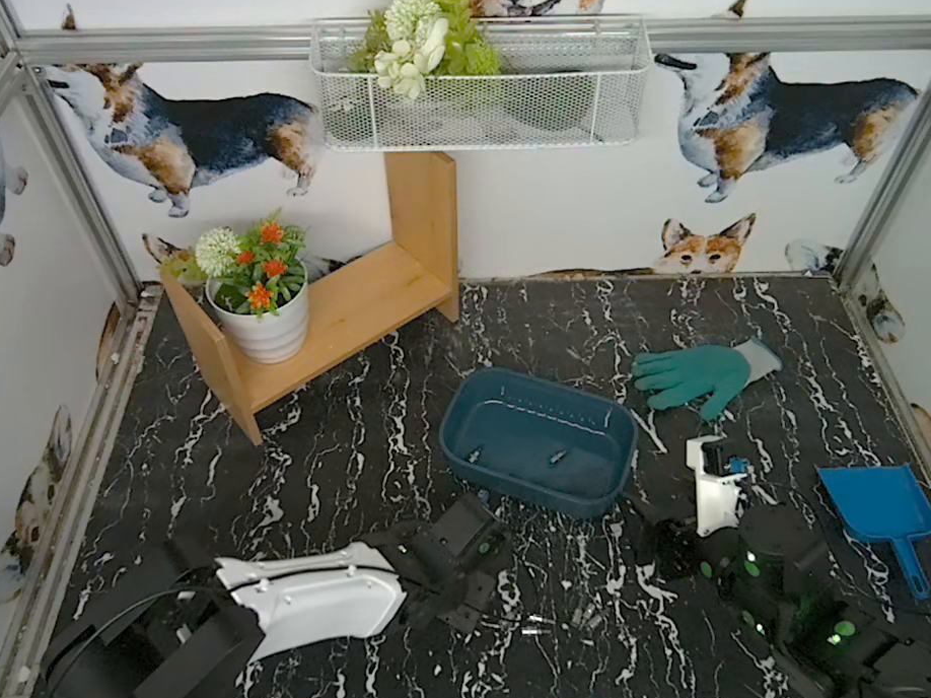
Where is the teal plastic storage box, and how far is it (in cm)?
(545, 444), 104.9 cm
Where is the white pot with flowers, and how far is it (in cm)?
(257, 283), 94.4 cm
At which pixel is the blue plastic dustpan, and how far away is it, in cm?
(877, 503), 97.8 cm
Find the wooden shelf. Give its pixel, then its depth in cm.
(357, 305), 113.8 cm
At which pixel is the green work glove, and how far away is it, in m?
(672, 378), 1.098 m
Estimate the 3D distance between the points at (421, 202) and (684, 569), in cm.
57.4
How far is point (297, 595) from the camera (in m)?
0.53
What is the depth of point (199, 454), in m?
1.04
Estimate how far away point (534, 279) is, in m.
1.27
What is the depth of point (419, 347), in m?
1.16
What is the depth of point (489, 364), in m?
1.14
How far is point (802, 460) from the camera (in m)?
1.02
